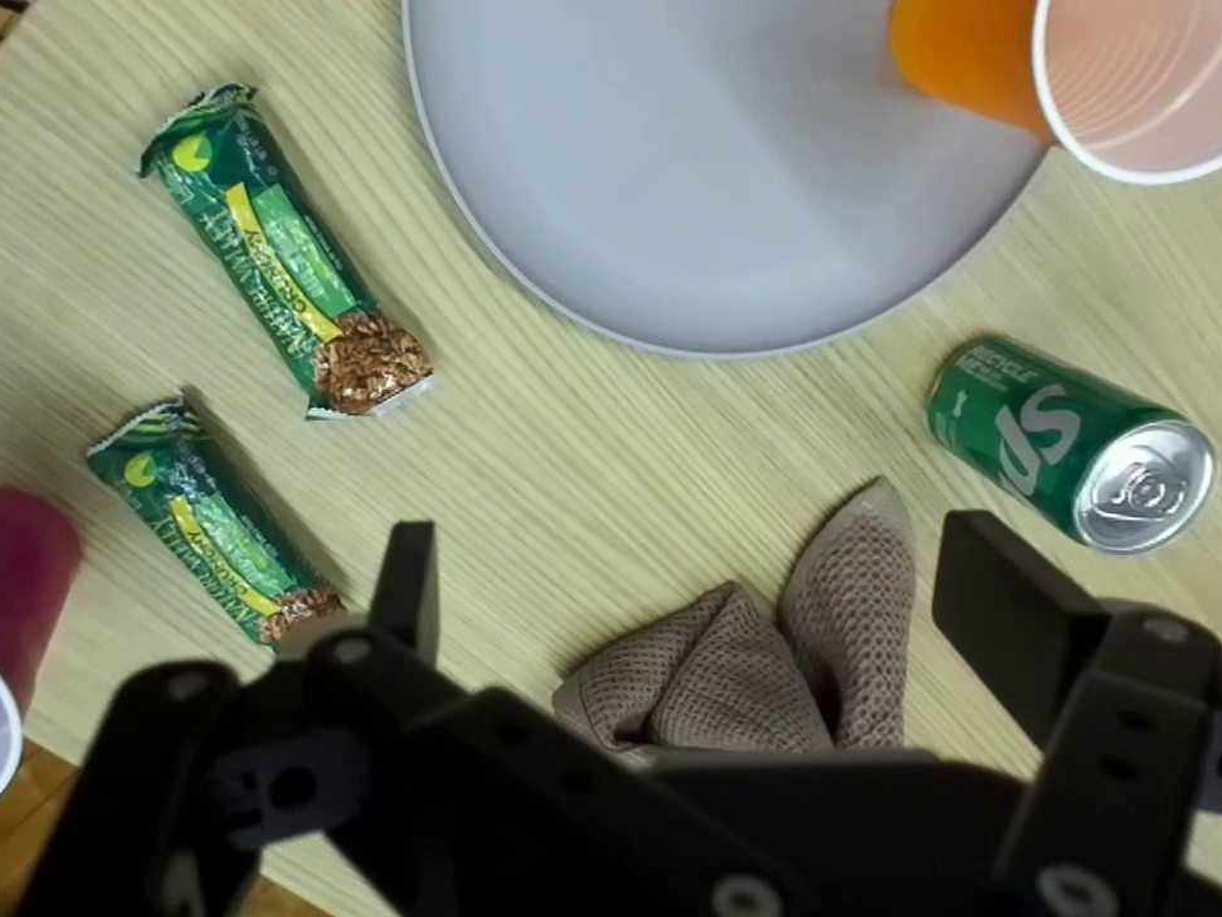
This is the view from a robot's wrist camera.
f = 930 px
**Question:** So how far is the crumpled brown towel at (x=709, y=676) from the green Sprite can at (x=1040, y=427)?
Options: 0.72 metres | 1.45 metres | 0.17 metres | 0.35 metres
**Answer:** 0.17 metres

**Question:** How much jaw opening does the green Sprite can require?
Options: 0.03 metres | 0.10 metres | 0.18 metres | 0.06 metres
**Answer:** 0.06 metres

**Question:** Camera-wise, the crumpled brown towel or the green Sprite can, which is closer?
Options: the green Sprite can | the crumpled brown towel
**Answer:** the green Sprite can

